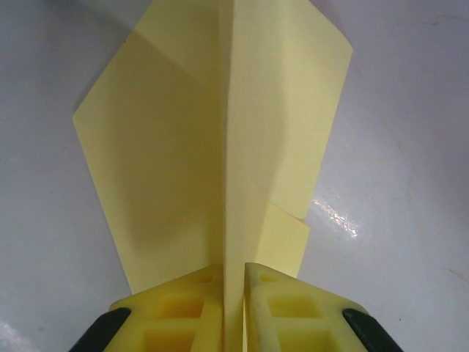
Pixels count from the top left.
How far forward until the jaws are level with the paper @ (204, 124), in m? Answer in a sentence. The remaining forward travel before the fingers are even with the paper @ (204, 124) is 0.047 m.
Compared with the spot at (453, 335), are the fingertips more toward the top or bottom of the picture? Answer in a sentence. The fingertips are closer to the top edge than the spot at (453, 335).
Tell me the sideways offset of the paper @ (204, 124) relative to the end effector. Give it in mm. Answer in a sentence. The lateral shift required before the jaws line up with the paper @ (204, 124) is 14 mm left.
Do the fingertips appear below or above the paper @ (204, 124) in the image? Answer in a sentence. In the image, the fingertips are below the paper @ (204, 124).
